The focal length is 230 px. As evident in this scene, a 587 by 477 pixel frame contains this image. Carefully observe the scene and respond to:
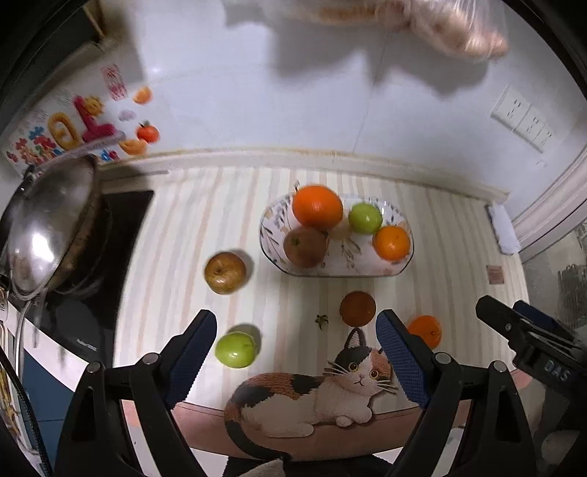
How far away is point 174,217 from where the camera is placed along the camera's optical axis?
0.399m

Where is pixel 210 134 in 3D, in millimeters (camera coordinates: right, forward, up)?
(-169, 386, 230)

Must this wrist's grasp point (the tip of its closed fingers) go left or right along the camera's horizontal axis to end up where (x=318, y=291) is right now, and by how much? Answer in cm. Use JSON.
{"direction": "right", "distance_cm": 3.7}

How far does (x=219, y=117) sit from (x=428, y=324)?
1.661ft

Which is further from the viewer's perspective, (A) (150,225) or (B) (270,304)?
(A) (150,225)

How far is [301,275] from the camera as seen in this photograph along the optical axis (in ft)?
1.101

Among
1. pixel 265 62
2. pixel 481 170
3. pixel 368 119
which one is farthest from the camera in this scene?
pixel 481 170

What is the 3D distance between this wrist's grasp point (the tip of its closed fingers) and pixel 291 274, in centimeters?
20.3

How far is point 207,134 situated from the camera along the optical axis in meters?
0.385

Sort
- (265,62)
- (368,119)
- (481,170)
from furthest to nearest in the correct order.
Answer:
(481,170) → (368,119) → (265,62)

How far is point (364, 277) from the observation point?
1.204 ft

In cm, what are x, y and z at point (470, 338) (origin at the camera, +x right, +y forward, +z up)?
(35.1, 32.0, -17.6)

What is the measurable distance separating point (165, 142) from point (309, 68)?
1.091 feet

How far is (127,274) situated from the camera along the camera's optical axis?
34.2cm

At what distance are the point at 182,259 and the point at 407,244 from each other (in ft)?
1.275

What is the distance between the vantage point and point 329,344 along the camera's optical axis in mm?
318

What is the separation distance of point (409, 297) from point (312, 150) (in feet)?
1.119

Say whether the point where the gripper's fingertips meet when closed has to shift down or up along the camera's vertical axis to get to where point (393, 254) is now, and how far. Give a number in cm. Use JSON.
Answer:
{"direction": "up", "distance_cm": 2.8}

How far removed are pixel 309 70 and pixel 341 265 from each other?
0.322 meters

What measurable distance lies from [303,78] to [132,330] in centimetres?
51.1

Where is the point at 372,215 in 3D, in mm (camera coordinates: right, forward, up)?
(130, 356, 56)

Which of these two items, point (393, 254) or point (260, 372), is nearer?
point (260, 372)

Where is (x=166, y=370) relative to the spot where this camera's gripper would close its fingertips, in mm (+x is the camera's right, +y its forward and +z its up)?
(-46, -69, -8)

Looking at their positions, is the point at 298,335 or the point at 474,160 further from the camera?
the point at 474,160

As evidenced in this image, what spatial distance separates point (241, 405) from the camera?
0.887 ft

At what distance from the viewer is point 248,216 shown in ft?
1.331

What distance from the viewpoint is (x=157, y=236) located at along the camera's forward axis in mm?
380
